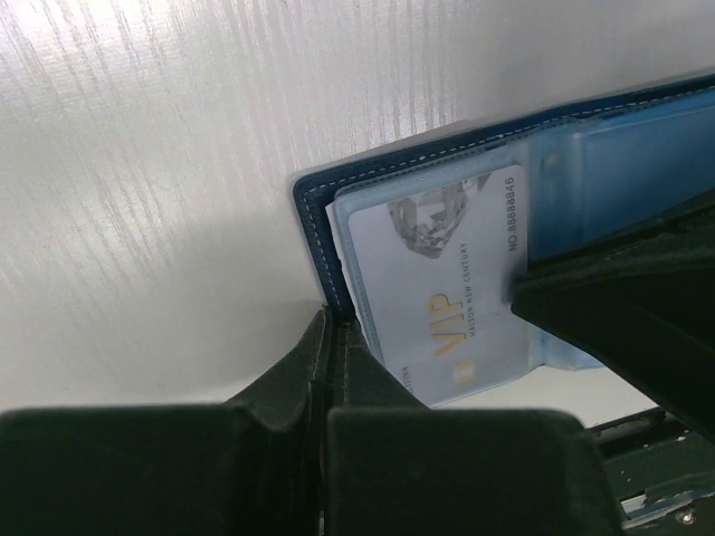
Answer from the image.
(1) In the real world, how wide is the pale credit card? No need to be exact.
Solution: Approx. 54mm.
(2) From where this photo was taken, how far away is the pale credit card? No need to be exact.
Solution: Approx. 136mm.
